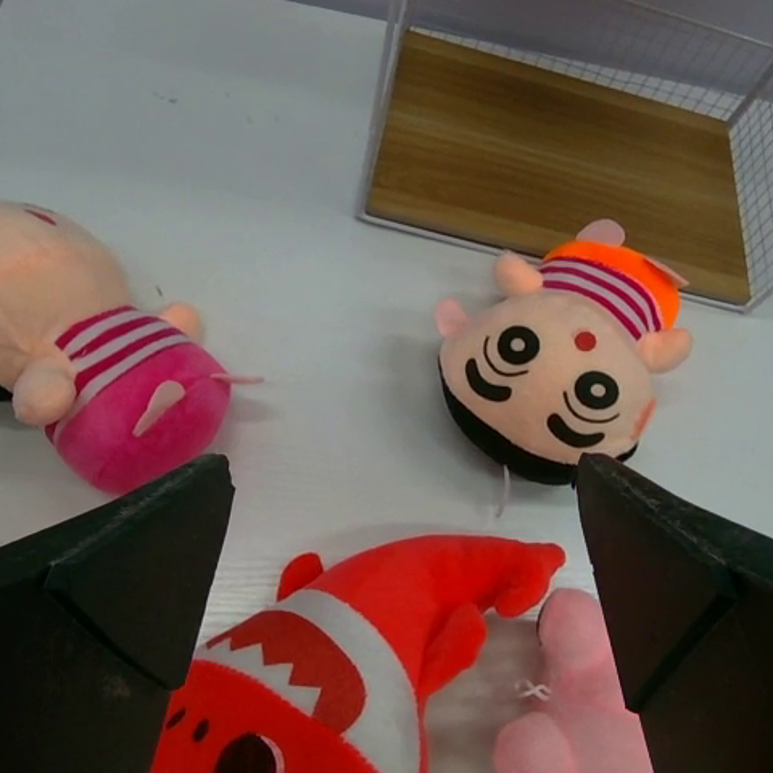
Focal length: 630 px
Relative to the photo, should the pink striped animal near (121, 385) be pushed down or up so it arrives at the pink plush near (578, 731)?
Down

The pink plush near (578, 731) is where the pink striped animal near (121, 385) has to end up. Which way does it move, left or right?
Right

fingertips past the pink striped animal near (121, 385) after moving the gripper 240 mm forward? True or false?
True

